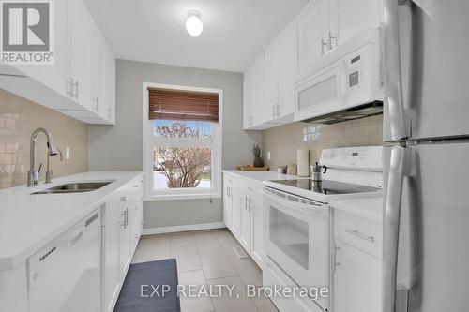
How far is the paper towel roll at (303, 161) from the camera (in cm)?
239.6
